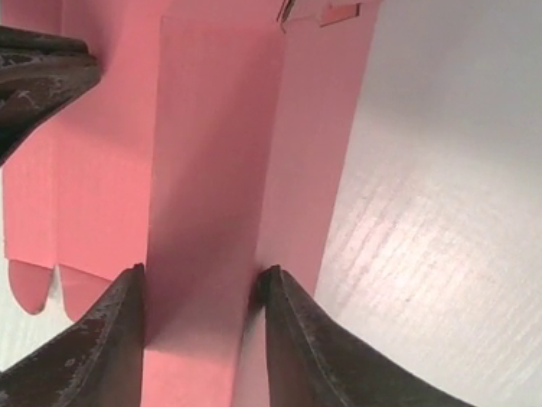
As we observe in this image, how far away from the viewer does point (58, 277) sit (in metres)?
0.253

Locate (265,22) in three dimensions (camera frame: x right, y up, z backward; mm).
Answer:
(-1, 33, -115)

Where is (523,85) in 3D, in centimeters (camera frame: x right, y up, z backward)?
(6.9, 3.2, -17.7)

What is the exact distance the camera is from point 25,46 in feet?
0.588

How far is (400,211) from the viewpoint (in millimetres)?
200

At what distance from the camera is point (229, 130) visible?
12.2 centimetres

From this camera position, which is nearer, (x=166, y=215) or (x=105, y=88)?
(x=166, y=215)

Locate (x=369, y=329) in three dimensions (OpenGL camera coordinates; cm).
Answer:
(3.3, -4.4, -21.8)

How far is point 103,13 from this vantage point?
0.204 metres

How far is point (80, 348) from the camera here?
0.090 m

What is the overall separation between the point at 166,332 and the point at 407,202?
93 millimetres

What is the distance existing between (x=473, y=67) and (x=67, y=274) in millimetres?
171

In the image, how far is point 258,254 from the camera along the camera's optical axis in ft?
0.440

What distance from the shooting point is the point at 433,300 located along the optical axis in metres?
0.207

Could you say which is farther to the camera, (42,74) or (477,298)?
(477,298)

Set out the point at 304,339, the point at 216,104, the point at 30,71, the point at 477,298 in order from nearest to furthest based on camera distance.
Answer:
1. the point at 304,339
2. the point at 216,104
3. the point at 30,71
4. the point at 477,298

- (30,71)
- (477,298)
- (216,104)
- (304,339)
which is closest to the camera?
(304,339)

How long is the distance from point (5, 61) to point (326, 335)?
0.123 metres

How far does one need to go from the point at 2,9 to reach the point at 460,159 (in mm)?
164

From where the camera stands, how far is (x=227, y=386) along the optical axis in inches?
5.63

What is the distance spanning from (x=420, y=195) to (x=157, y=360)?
0.098 meters

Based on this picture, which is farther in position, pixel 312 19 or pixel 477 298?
pixel 477 298
